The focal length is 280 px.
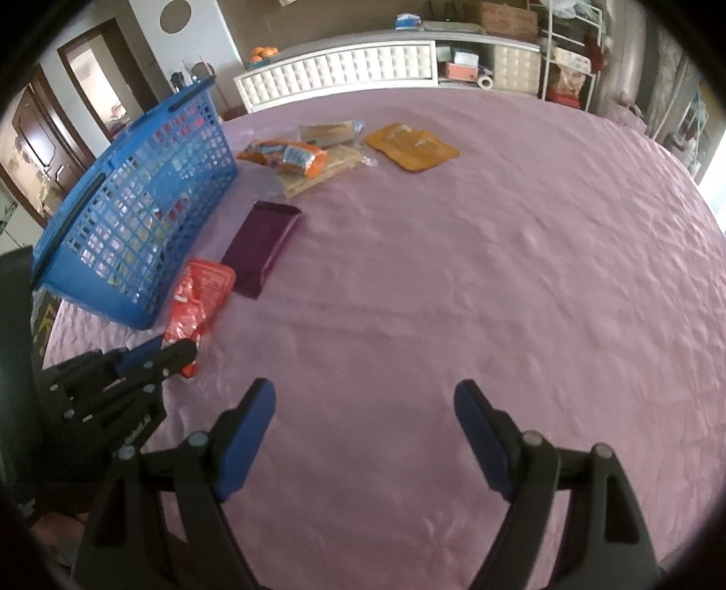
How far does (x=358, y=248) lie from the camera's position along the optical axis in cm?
18.5

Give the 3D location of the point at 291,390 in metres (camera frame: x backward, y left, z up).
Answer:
(-0.147, 0.040, -0.046)

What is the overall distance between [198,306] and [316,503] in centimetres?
14.5

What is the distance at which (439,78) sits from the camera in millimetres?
1053

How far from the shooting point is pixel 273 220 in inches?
8.16

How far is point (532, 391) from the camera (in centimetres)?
12.3

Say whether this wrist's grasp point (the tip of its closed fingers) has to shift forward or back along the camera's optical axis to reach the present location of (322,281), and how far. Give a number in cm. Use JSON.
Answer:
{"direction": "forward", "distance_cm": 4.9}

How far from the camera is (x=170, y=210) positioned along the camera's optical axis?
0.611 ft

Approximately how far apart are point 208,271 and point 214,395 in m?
0.086

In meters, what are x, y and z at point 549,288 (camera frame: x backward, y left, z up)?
(-0.147, -0.117, 0.012)

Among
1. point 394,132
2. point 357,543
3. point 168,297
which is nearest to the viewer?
point 357,543

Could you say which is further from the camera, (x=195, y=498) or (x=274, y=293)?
(x=274, y=293)

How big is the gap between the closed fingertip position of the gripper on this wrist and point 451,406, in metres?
0.045

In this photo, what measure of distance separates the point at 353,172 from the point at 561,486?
256 millimetres

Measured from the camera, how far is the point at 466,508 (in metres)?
0.103

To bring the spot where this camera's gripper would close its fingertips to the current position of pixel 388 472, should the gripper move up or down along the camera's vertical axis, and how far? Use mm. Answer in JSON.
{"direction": "down", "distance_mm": 44}

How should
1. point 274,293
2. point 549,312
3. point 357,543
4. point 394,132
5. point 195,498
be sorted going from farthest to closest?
point 394,132
point 274,293
point 549,312
point 357,543
point 195,498

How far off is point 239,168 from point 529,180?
0.311 m

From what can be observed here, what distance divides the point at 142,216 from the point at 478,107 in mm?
390

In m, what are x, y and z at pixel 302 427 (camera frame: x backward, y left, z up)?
(-0.137, 0.033, -0.064)

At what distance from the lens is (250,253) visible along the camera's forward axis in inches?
7.78

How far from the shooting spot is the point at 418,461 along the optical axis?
0.392ft

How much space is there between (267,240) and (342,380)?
0.122 metres

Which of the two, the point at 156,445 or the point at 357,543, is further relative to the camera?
the point at 156,445

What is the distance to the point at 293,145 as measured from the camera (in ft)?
0.657

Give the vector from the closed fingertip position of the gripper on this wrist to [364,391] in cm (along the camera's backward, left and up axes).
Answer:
(-1.2, 0.1, -0.7)
